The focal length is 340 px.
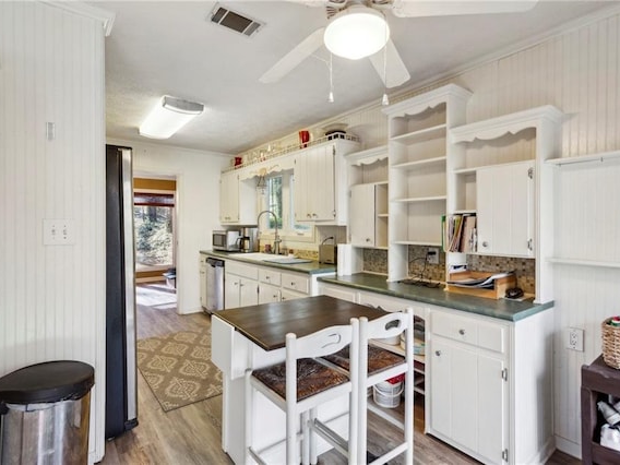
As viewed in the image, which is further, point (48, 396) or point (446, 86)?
point (446, 86)

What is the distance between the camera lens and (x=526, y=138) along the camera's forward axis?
2269mm

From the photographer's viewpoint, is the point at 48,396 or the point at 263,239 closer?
the point at 48,396

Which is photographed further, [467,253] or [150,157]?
[150,157]

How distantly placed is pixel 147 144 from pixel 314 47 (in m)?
3.97

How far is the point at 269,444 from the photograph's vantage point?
183 centimetres

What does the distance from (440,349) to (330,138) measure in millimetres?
2220

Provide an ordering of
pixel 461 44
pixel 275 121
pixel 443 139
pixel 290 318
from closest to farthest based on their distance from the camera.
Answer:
pixel 290 318 → pixel 461 44 → pixel 443 139 → pixel 275 121

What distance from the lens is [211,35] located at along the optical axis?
2.11 metres

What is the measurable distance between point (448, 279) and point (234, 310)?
1494 mm

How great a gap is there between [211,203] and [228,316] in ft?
12.9

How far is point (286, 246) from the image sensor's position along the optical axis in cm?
457

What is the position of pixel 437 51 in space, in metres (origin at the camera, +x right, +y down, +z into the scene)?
(0.87, -1.24, 2.35)

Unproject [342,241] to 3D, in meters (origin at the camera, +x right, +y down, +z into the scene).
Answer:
(0.36, 0.10, 3.79)

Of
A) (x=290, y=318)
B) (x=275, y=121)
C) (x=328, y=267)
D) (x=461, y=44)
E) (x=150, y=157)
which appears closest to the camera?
(x=290, y=318)

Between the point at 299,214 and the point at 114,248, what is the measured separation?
2.05 metres

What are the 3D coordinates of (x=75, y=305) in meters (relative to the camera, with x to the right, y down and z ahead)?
(-1.29, 0.40, 1.82)

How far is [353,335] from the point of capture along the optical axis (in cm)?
145

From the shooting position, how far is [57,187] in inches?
69.5

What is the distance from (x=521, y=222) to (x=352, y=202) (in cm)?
151

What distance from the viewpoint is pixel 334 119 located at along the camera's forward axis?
3.73 meters

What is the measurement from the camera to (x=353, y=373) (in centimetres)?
149

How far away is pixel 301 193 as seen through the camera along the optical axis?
12.4ft
